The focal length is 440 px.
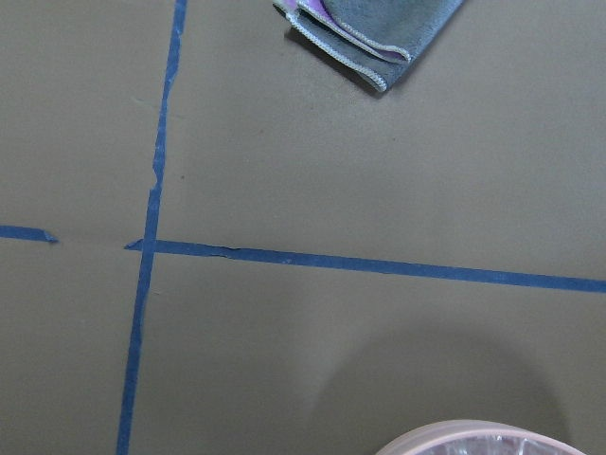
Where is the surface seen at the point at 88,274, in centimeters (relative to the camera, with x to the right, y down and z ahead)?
(-17.3, 3.9, 35.0)

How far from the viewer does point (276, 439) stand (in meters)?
0.338

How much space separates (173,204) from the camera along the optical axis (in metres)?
0.354

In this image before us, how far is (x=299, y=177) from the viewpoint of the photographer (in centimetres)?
35.5

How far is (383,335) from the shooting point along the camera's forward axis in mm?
344

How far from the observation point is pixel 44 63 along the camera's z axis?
365 mm

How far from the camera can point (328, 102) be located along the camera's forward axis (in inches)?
14.18

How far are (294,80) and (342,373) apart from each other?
0.787ft

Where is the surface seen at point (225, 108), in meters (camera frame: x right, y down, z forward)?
(-0.064, -0.097, 0.360)

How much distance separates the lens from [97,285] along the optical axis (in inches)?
13.76

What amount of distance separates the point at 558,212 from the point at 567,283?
2.24 inches

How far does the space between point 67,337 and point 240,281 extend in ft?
0.473

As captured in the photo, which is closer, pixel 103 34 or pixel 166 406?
pixel 166 406

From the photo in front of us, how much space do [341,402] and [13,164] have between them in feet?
1.073

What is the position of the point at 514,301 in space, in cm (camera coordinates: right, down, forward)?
(16.6, 6.0, 34.6)

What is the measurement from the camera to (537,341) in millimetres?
343

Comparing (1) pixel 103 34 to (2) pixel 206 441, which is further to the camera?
(1) pixel 103 34

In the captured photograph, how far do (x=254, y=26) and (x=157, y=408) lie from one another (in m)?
0.318

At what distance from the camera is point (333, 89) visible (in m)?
0.361

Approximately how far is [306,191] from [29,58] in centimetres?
25.8
